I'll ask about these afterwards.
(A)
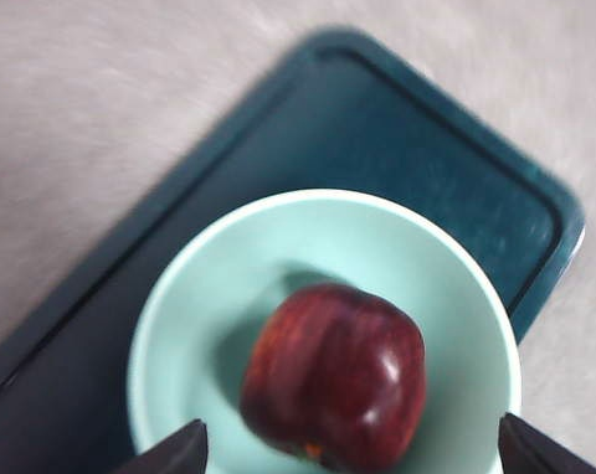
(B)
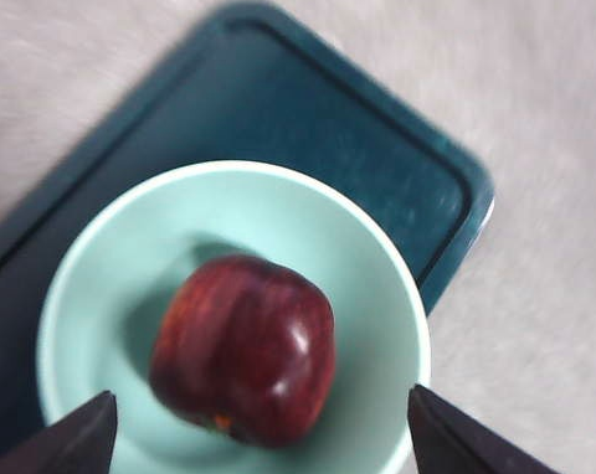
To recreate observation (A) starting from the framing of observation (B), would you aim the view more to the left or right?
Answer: Left
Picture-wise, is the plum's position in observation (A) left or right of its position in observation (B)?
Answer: Right
